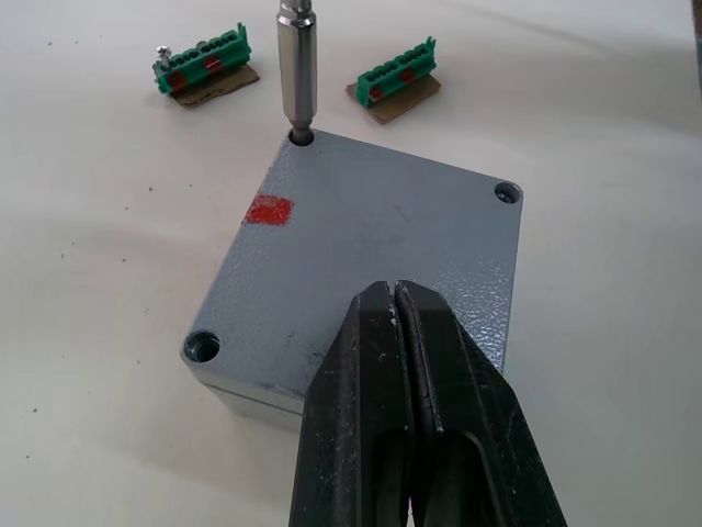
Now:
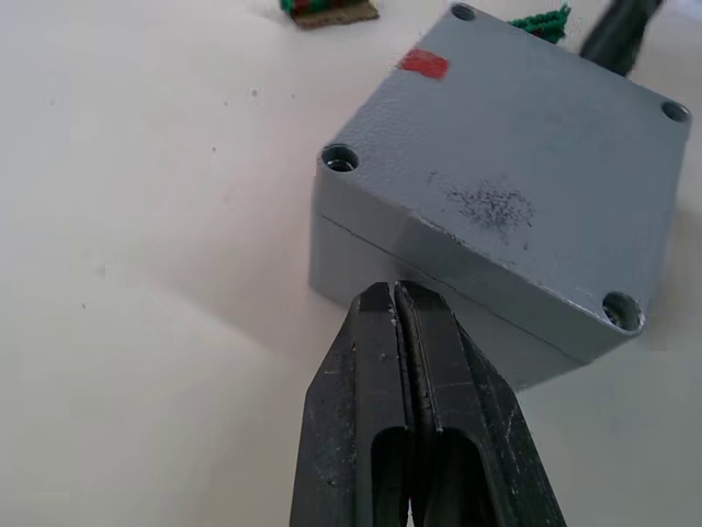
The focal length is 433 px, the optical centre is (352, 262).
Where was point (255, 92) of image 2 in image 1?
[150, 189]
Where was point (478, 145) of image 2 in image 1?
[336, 257]
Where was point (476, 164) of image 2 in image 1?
[335, 278]
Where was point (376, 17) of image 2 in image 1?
[256, 79]
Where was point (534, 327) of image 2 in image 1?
hidden
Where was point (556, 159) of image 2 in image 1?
[408, 253]
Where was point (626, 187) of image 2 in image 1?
[472, 264]
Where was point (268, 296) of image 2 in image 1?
[196, 399]
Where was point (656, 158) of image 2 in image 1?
[498, 225]
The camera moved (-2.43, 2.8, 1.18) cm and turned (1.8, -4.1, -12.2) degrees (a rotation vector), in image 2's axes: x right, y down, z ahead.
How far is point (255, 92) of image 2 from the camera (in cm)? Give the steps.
Match in image 1: (150, 189)
Lens distortion: small
Without the rotation = (150, 189) rotated by (-1.8, 4.1, 12.2) degrees = (205, 168)
Parallax in y = 168 - 92 = 76 px
Pixels from centre = 168 - 262 = -94 px
Depth = (focal length * move down - pixels from centre * move ahead) / parallax = (433 * 2.8 - (-94) * 1.18) / 76 = (1212.4 - (-110.92)) / 76 = 1323.32 / 76 = 17.4 cm
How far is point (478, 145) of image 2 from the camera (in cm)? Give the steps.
Match in image 1: (336, 257)
Lens distortion: small
Without the rotation = (336, 257) rotated by (-1.8, 4.1, 12.2) degrees = (367, 271)
Parallax in y = 271 - 145 = 126 px
Pixels from centre = 271 - 262 = 9 px
Depth = (focal length * move down - pixels from centre * move ahead) / parallax = (433 * 2.8 - 9 * 1.18) / 126 = (1212.4 - 10.62) / 126 = 1201.78 / 126 = 9.5 cm
